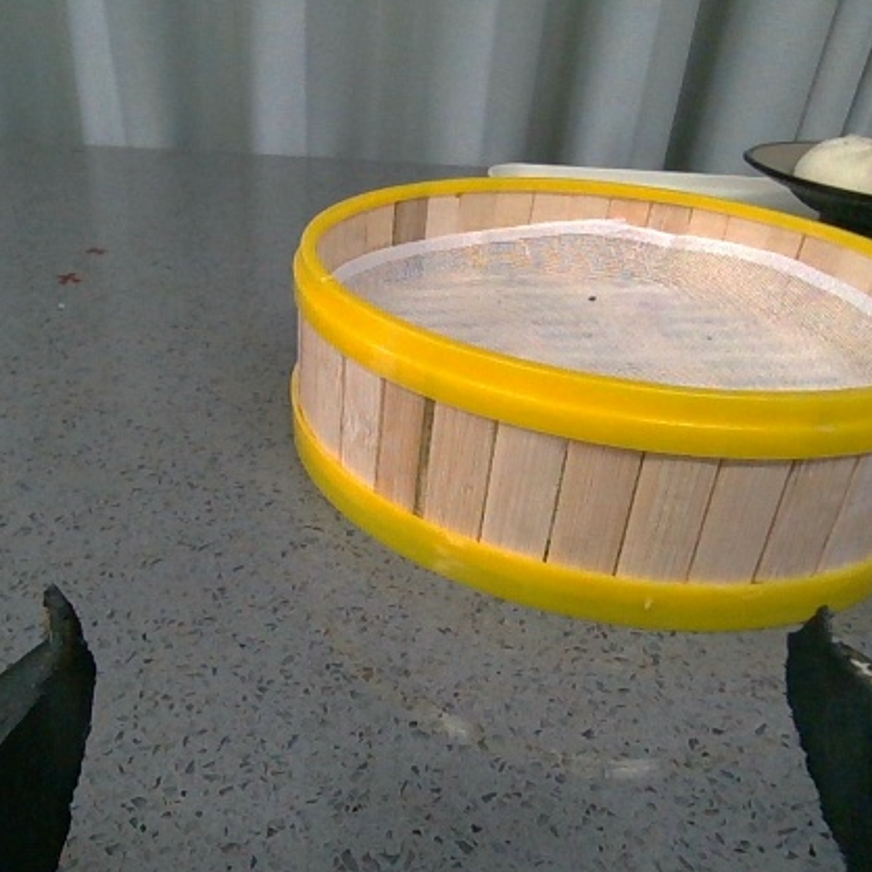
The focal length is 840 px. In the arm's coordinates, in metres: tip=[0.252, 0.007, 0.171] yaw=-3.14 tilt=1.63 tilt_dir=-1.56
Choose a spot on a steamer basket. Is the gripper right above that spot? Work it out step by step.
Steamer basket: pixel (631, 501)
Spot straight below the gripper: below the image
Error right in the image ≈ 0.057 m
Error up in the image ≈ 0.095 m
Image right, in the arm's axes = (cos(yaw), sin(yaw)) = (cos(-3.14), sin(-3.14)) = (-1.000, -0.002)
Image up, in the arm's axes = (-sin(yaw), cos(yaw)) = (0.002, -1.000)
Move = error right × image right + error up × image up = 0.057 × (-1.000, -0.002) + 0.095 × (0.002, -1.000) = (-0.057, -0.095) m
Goal = tip + move = (0.252, 0.007) + (-0.057, -0.095) = (0.195, -0.088) m
Length of the move = √((-0.057)² + (-0.095)²) = 0.111 m
Lined up (within 0.02 m)? 0.111 ≥ 0.02, so no
